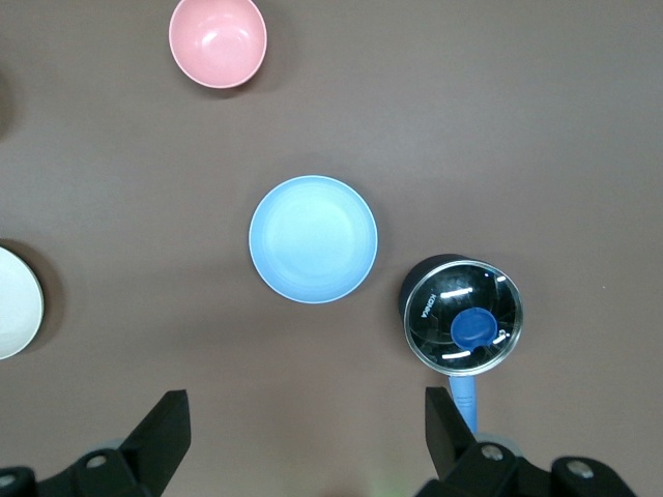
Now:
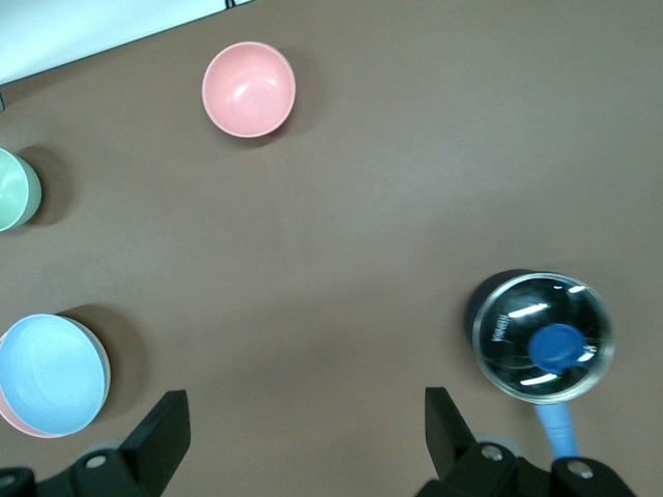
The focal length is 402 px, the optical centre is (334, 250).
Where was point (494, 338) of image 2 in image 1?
[423, 314]
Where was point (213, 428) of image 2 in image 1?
[147, 370]
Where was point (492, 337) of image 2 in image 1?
[422, 313]
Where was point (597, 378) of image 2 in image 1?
[503, 357]
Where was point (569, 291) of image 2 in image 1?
[495, 279]
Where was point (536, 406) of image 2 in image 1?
[449, 377]
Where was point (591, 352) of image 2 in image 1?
[503, 335]
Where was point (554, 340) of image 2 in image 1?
[473, 321]
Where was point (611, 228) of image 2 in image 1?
[540, 228]
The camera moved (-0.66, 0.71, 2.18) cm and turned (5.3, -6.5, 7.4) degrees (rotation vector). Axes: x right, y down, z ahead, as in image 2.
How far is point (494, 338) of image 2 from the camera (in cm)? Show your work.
In image 1: (423, 314)
Lens distortion: small
Corrected for the turn = (423, 314) rotated by (-5.3, 6.5, -7.4) degrees = (485, 340)
Disparity in x = 485 − 494 = -9 px, too small to triangulate
Depth ≈ 54.4 cm
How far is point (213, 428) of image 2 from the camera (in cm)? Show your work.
In image 1: (147, 370)
Lens distortion: small
Corrected for the turn = (147, 370) rotated by (-5.3, 6.5, -7.4) degrees = (213, 426)
Disparity in y = 426 − 428 = -2 px, too small to triangulate
Depth ≈ 65.0 cm
